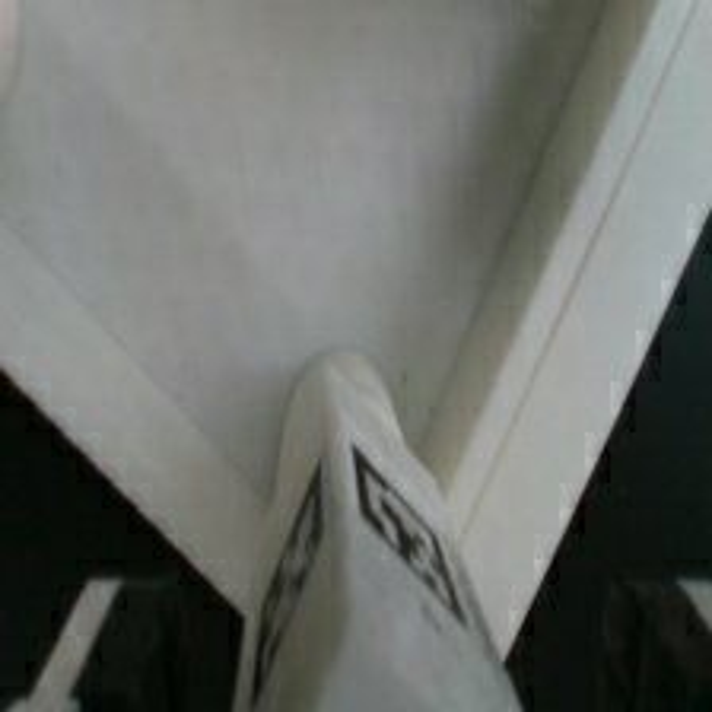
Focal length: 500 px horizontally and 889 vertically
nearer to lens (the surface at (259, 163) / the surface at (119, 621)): The surface at (119, 621)
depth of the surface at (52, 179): 127 millimetres
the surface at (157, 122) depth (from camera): 128 millimetres
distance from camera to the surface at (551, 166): 131 millimetres
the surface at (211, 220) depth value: 132 millimetres
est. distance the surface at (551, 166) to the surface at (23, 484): 149 millimetres
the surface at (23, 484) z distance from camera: 137 millimetres
